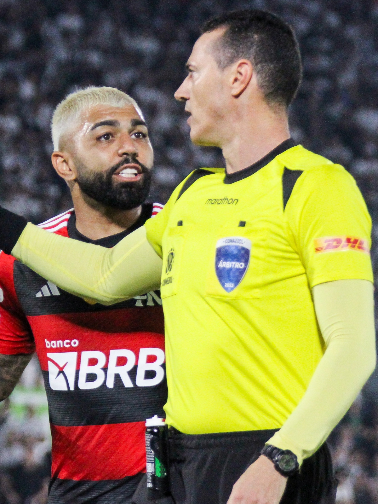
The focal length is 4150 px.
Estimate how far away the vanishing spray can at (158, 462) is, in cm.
713.5
